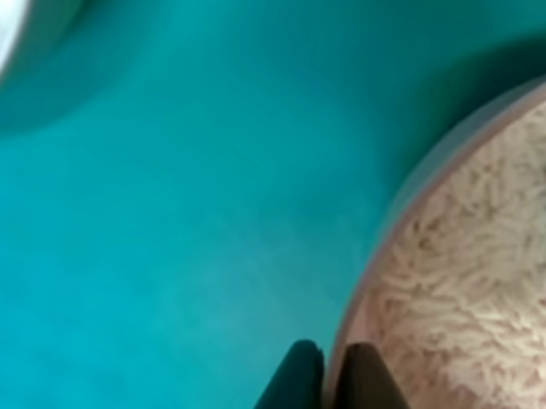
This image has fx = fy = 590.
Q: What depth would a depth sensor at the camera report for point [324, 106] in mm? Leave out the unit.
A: 131
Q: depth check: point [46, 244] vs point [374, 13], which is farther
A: point [46, 244]
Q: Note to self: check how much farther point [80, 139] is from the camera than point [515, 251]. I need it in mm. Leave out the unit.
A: 48
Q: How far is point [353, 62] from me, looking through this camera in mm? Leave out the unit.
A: 126
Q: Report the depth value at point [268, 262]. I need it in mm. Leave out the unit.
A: 148
